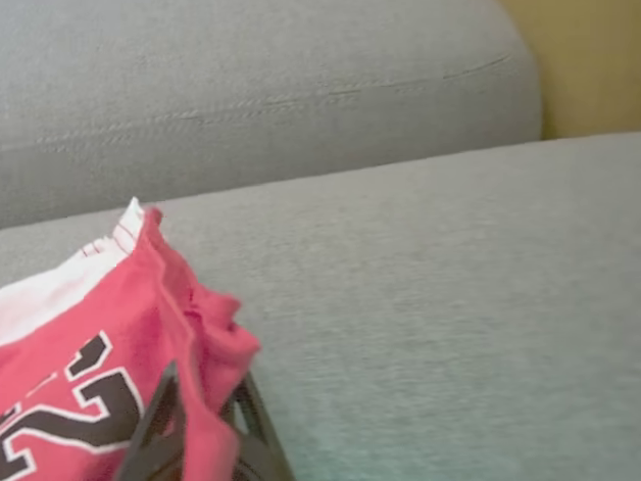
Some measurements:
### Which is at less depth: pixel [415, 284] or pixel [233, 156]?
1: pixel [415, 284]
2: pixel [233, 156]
1

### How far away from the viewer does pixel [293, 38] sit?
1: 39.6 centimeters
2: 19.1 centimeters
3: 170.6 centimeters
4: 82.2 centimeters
1

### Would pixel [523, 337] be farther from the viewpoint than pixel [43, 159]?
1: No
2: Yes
1

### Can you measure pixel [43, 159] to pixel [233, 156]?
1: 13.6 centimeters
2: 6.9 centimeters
1

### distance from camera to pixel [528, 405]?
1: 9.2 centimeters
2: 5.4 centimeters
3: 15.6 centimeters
3

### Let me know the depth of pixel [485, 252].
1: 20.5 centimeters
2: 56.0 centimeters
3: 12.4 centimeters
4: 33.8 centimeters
1

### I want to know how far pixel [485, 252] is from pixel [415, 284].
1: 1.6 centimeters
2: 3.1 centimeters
2

